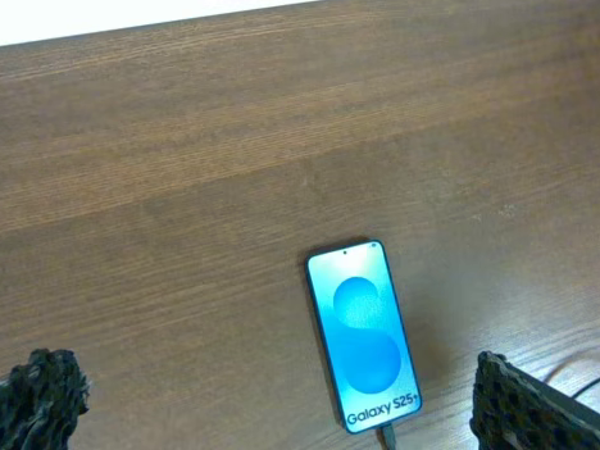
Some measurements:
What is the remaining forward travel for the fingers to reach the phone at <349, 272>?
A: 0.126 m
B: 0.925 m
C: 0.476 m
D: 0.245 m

D

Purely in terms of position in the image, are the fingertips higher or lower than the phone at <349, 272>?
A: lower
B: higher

A

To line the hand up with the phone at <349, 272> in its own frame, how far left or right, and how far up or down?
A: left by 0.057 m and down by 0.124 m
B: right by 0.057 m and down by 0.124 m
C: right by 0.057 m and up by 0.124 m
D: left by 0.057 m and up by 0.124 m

B

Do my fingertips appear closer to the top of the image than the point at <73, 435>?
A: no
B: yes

B

